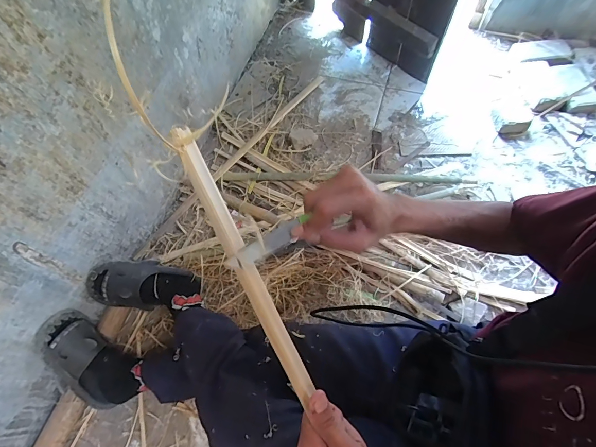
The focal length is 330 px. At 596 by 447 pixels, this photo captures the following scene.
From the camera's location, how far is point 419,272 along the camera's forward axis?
0.981 m

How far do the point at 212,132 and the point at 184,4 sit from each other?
0.429 m

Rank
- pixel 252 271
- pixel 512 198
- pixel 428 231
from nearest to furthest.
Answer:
pixel 252 271
pixel 428 231
pixel 512 198

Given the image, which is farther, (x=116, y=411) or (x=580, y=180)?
(x=580, y=180)

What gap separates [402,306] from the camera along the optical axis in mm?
972

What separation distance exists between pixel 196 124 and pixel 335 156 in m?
0.516

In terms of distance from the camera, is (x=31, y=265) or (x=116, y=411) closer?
(x=31, y=265)

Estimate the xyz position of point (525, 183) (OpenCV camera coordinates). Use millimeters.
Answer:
(808, -144, 1171)

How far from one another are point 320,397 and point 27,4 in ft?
2.605

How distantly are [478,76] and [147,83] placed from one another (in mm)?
1321

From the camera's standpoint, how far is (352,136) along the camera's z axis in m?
1.276

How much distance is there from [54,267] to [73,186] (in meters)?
0.193

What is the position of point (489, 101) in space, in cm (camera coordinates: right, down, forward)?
(77.3, -49.2, 133.1)

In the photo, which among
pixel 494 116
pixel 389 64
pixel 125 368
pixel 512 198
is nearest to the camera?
pixel 125 368

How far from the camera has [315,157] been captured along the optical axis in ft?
4.036

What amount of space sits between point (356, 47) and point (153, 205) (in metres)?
1.166

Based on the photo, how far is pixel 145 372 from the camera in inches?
33.01

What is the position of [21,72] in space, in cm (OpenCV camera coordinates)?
(-50.5, -27.6, 60.2)

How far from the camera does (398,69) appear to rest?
4.666 feet

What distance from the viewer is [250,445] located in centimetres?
49.6

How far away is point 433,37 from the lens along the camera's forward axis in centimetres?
126.6

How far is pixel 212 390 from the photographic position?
0.568 metres

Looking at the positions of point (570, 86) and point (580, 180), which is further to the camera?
point (570, 86)
